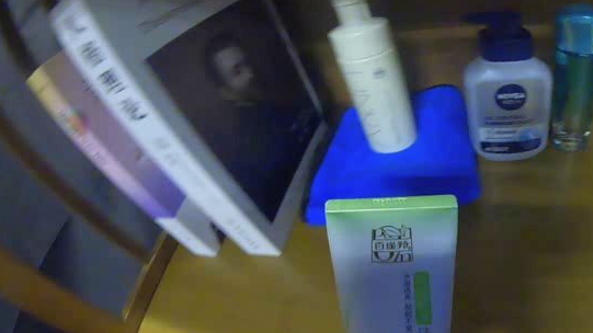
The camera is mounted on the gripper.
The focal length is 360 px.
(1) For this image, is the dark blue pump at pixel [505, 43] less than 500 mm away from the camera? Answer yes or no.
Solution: Yes
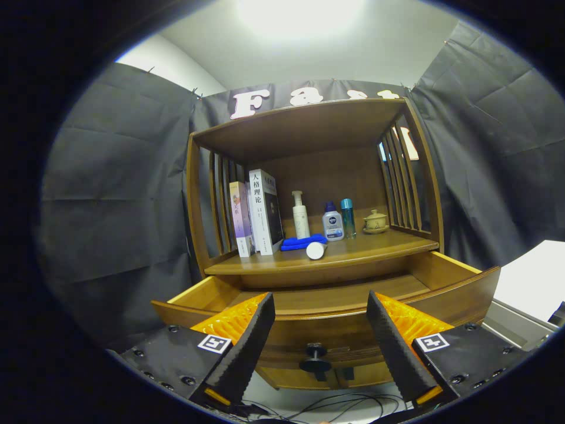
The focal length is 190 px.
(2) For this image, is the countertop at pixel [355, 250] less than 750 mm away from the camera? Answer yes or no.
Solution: Yes
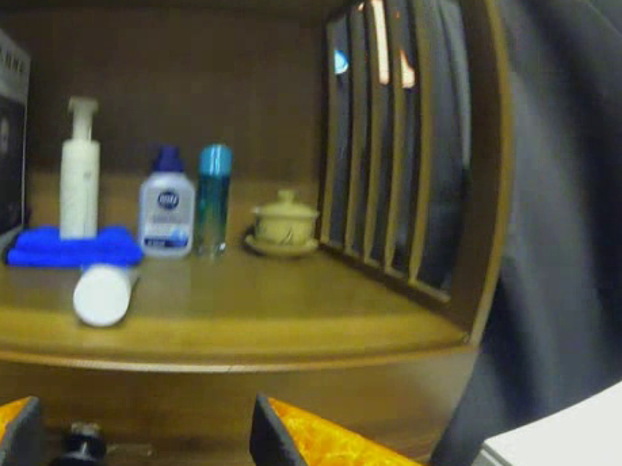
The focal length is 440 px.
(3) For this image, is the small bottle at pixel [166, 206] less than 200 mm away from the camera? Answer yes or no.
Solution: No
